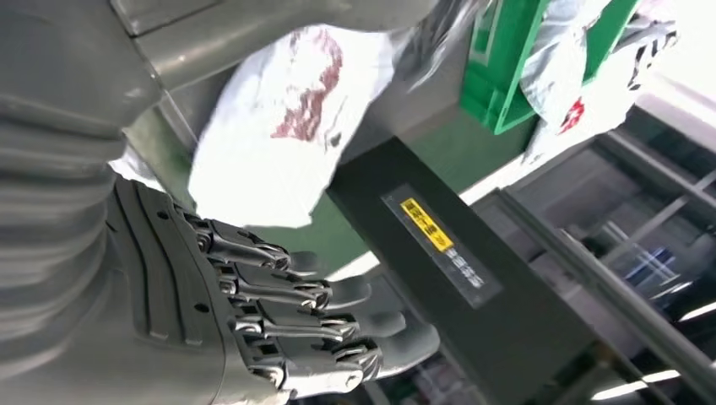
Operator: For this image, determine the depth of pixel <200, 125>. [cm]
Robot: 34.4 cm.
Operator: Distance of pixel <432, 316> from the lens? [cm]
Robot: 38.4 cm.
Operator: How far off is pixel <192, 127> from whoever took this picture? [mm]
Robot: 342 mm.
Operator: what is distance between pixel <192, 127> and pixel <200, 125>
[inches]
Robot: 0.3 in.
